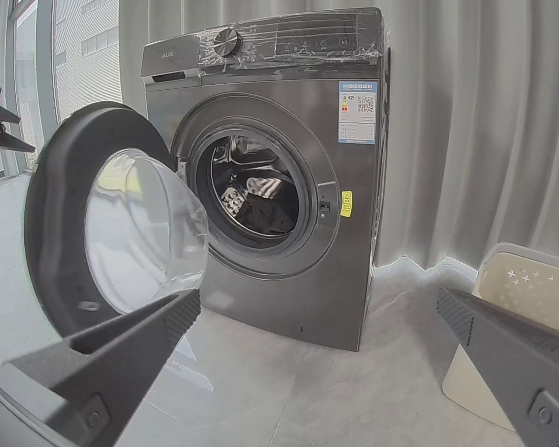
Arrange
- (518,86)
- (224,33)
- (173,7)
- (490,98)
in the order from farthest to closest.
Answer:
1. (173,7)
2. (490,98)
3. (518,86)
4. (224,33)

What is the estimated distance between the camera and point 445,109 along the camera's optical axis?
0.653m

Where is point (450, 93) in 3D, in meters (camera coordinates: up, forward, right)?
(0.387, 0.615, 0.531)

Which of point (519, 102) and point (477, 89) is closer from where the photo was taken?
point (519, 102)

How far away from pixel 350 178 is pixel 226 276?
47.1 cm

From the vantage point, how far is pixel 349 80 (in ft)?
1.222

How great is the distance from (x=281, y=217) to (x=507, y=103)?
2.657ft

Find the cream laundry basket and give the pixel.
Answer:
(556, 306)

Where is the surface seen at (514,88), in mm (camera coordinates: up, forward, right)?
(389, 520, 738)

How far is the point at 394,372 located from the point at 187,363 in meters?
0.576

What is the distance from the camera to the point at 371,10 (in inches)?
11.94

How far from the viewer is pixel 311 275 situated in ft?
2.007

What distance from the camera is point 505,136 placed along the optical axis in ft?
2.000

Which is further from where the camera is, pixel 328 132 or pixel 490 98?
pixel 490 98

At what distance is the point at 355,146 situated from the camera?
16.71 inches

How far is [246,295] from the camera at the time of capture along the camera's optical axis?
75.6 cm

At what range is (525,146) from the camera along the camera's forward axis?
60.1 cm

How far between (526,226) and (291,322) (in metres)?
0.913
